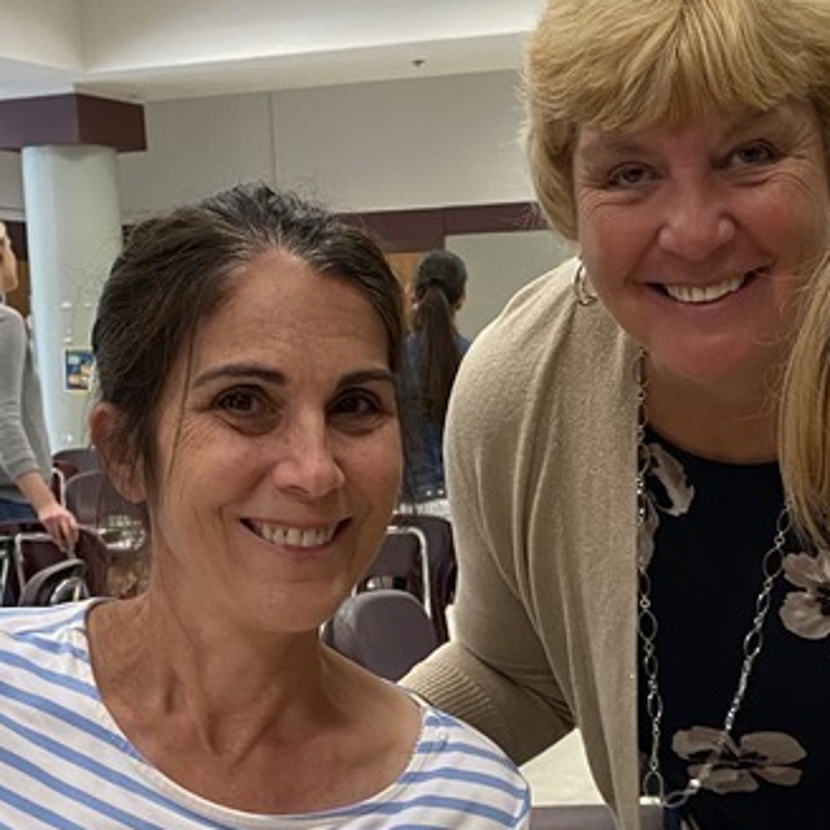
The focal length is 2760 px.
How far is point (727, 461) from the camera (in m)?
1.956
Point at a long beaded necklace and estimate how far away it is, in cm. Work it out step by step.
Position in the image: (651, 633)
Edges: (641, 398), (689, 803)
Span in pixels = √((689 - 641)² + (803 - 398)²) = 408 px
True span ≈ 31.5 cm
Depth = focal length · true span / span in pixels = 2760 · 31.5 / 408 = 213.1 cm
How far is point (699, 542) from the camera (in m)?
1.973
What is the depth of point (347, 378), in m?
1.732
